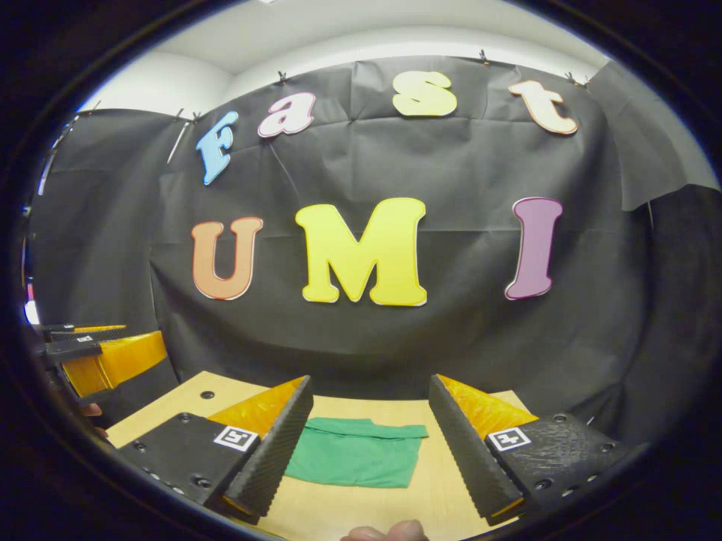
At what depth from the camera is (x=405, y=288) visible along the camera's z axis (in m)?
0.603

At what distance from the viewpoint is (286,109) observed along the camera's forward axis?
2.211 feet

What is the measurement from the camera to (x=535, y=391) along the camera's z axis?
51.9 cm

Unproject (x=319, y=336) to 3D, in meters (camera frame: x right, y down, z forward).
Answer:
(-0.122, 0.217, 0.666)

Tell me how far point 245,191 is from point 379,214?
0.460 metres

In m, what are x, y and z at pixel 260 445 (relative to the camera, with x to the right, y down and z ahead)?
(-0.040, 0.076, 0.063)

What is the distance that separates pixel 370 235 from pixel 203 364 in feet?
2.861

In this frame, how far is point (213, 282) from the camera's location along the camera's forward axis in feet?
2.306

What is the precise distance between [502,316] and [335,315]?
0.458 meters

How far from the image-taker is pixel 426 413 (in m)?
0.554

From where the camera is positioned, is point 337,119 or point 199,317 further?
point 199,317

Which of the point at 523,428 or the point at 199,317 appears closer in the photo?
the point at 523,428

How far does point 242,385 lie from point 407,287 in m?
0.669

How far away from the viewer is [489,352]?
583 millimetres

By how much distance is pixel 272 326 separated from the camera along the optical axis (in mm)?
687

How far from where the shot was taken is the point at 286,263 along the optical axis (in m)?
0.675

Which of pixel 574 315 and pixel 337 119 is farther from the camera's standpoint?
pixel 337 119

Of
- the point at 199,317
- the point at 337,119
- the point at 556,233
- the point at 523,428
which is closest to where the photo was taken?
the point at 523,428

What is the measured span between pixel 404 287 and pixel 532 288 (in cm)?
35.7

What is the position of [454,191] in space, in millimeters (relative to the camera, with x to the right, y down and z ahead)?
(244, -237, 571)

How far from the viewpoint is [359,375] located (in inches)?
26.08

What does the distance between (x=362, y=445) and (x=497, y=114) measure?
3.735 ft

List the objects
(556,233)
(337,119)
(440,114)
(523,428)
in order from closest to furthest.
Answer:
(523,428) < (556,233) < (440,114) < (337,119)
